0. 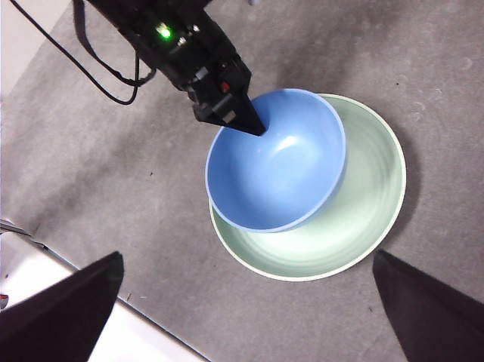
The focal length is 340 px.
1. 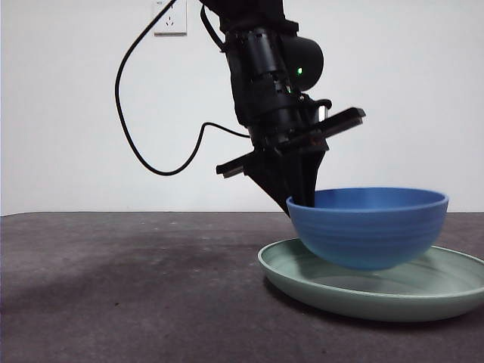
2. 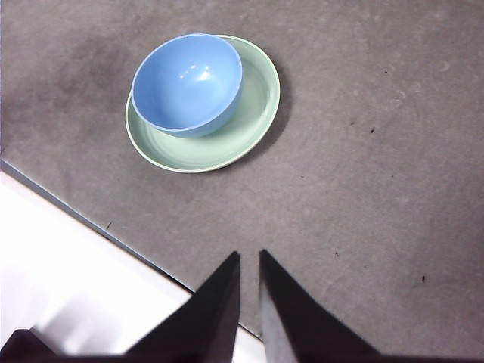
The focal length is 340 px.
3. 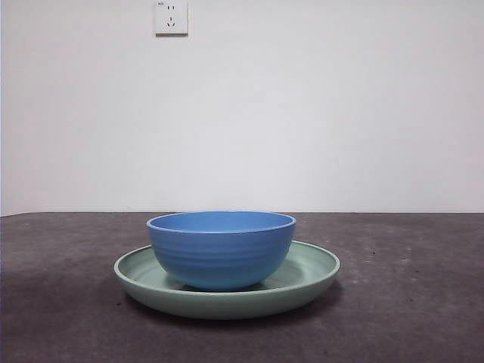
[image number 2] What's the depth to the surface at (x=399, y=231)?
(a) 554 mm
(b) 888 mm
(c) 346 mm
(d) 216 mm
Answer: (c)
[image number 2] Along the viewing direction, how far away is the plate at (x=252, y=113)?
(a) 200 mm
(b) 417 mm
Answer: (b)
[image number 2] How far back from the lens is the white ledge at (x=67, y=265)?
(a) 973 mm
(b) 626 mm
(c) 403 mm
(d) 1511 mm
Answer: (c)
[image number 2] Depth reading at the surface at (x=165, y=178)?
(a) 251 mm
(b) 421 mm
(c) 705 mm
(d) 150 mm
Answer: (b)
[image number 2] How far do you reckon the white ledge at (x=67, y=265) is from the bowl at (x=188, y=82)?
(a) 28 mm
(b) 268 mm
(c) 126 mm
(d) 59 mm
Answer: (b)
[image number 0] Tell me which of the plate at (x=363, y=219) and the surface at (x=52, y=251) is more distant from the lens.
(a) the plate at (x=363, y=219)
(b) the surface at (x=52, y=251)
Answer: (b)
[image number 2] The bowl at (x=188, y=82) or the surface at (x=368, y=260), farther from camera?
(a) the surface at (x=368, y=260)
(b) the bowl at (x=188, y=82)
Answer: (b)
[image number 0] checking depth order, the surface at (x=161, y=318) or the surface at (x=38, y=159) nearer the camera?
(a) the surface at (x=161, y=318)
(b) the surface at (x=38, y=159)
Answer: (a)
